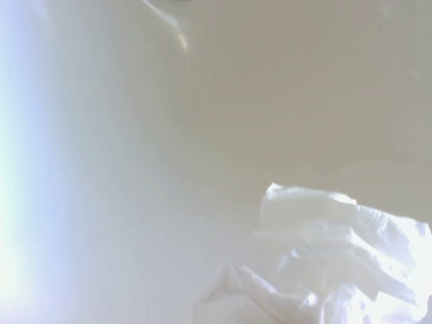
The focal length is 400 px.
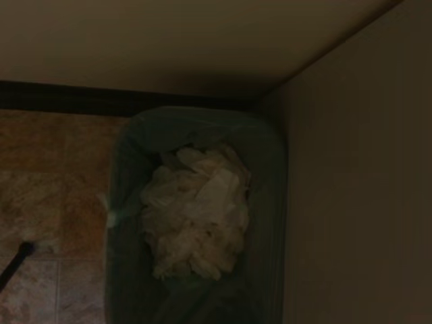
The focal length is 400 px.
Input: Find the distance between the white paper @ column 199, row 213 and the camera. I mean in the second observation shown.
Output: 84.5 cm.
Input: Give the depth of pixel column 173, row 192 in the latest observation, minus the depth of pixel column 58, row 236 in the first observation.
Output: 56.0 cm.
